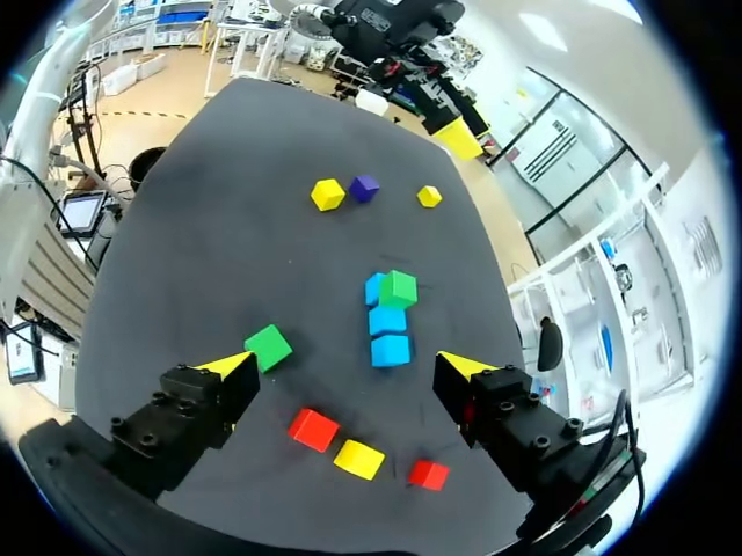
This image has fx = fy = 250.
Which sits closer to the camera, the red cube at pixel (310, 429) or the light-blue cube at pixel (390, 350), in this frame?
red cube
Not the length, the width: how wide is the light-blue cube at pixel (390, 350)? (in metres) Number only.
0.041
If I'm looking through this camera, how far away is the green cube at pixel (269, 346)? (in metres) Number only.
0.189
